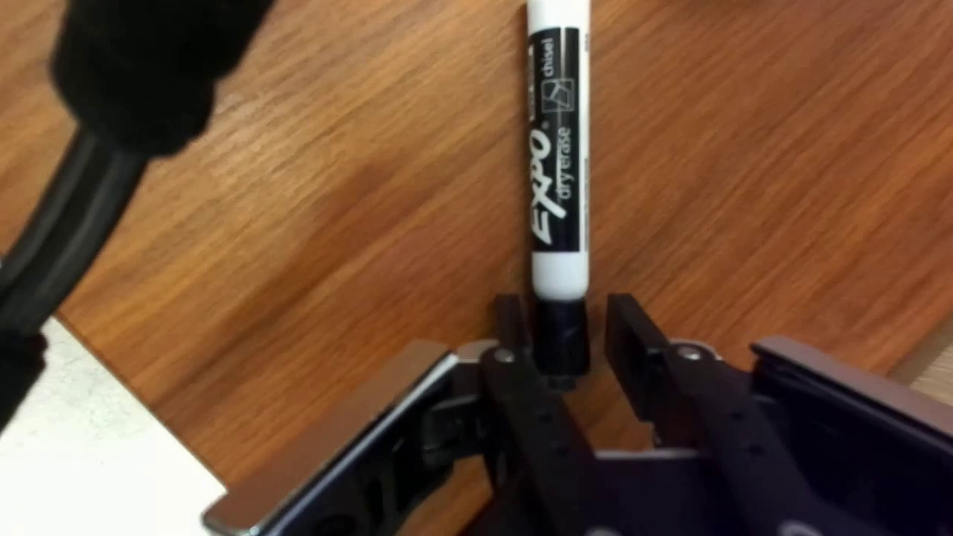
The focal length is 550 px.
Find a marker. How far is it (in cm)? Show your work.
Location: (558, 148)
Edge pixels: (530, 189), (589, 189)
Size in the image = 589 - 530 = 59 px
Actual size ≈ 1.7 cm
Distance from the camera = focal length · actual size / size in the image = 550 · 1.7 / 59 = 15.8 cm
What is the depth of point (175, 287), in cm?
15.5
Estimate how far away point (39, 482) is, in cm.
15.5
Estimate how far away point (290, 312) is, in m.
0.16
